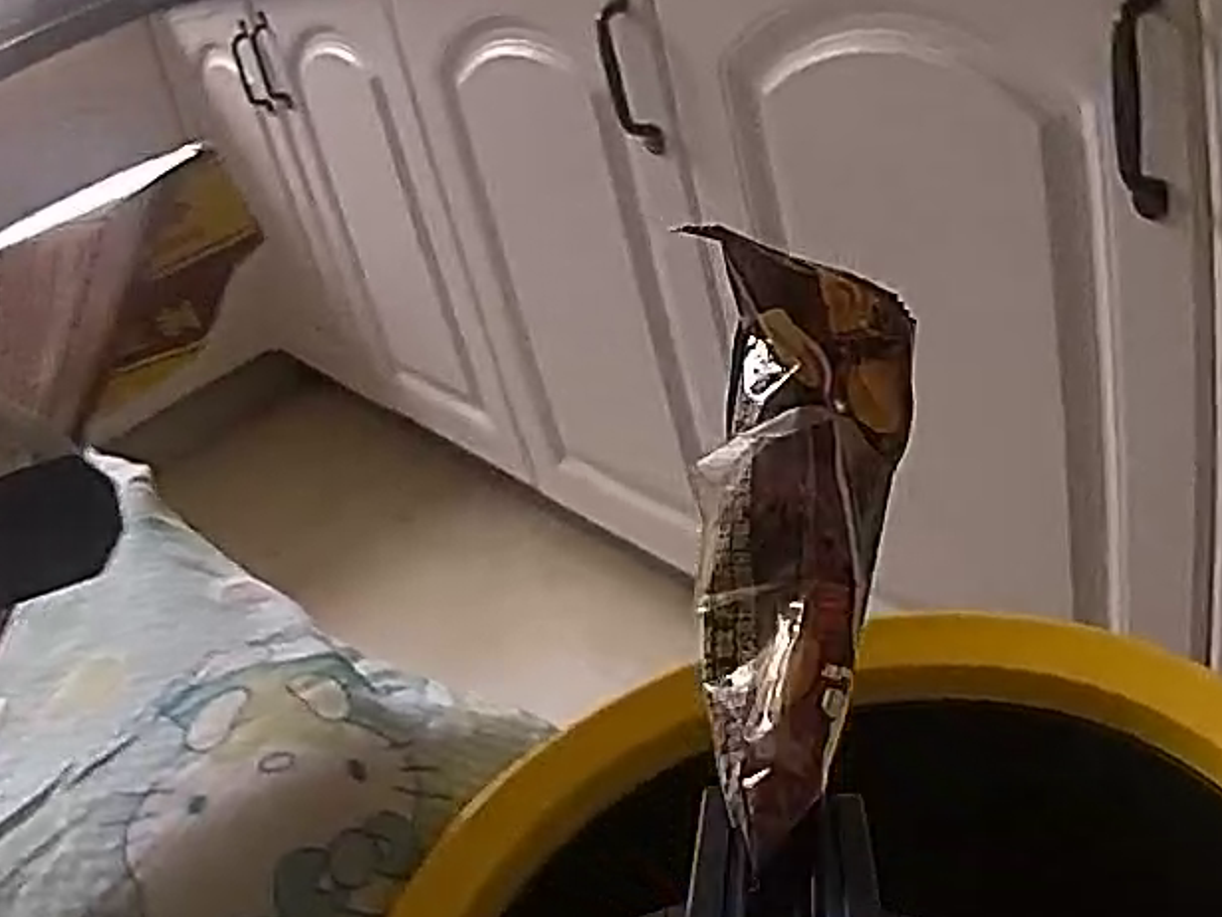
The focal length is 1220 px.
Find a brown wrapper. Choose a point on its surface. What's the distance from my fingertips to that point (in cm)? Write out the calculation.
Where the fingertips would meet: pixel (789, 868), depth: about 12.9 cm
Brown wrapper: pixel (794, 497), depth: about 12.0 cm
Ahead = object depth - fingertip depth = 12.0 - 12.9 = -0.9 cm
Right of the fingertips: about 0.0 cm
Down from the fingertips: about -4.0 cm
Straight-line distance = sqrt(ahead^2 + right^2 + down^2) = sqrt((-0.9)^2 + 0.0^2 + (-4.0)^2) = 4.1 cm
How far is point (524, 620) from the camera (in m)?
1.284
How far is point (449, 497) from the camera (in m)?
1.511
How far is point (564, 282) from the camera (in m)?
1.030
